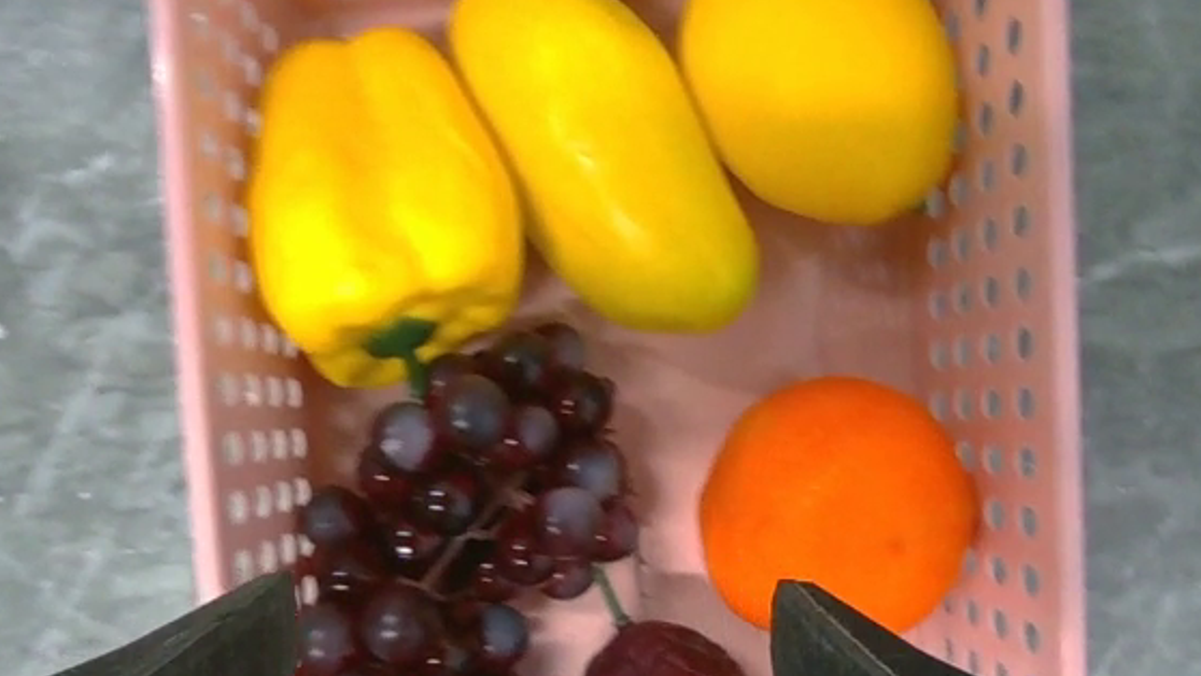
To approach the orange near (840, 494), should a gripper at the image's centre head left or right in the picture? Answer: right
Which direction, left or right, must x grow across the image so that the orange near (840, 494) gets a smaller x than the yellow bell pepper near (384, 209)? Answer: left
